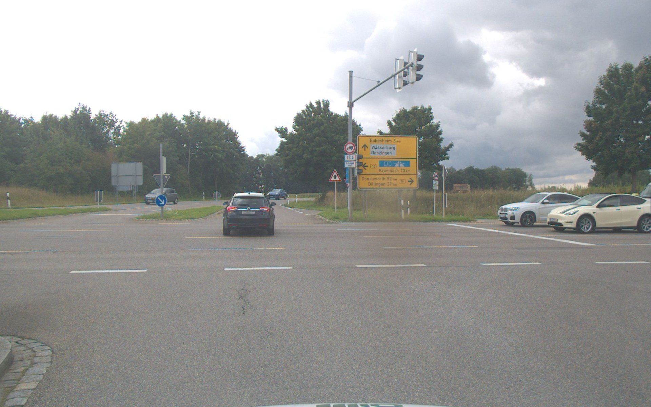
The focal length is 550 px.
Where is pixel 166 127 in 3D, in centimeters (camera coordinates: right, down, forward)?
(-2357, -995, 7864)

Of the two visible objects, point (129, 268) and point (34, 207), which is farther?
point (129, 268)

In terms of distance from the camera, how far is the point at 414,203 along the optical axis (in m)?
46.8

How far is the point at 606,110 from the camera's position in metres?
41.4

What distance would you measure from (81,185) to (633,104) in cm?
5087

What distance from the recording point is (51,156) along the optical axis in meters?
53.1

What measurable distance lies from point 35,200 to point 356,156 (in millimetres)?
23830

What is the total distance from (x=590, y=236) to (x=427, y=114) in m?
28.1

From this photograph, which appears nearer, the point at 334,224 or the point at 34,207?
the point at 34,207

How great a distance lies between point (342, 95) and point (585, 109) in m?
23.4

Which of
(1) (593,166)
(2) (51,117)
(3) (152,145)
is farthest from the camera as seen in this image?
(2) (51,117)

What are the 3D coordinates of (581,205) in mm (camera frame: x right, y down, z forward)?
(10408, 204, 22750)

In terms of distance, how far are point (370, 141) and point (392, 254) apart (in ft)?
53.9

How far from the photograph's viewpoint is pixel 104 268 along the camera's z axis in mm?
11218

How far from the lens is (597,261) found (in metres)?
13.1

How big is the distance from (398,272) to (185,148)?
72318 mm

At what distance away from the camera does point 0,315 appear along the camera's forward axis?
7.14 meters

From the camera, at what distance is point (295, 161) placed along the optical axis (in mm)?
59460

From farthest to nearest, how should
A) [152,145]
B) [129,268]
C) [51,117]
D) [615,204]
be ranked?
[51,117] → [152,145] → [615,204] → [129,268]

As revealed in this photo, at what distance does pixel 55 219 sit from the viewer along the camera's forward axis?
88.1 ft

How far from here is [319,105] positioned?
60.2 meters

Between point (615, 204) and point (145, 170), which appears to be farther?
point (145, 170)

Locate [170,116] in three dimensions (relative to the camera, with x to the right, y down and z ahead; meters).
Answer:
(-23.37, -11.58, 79.92)
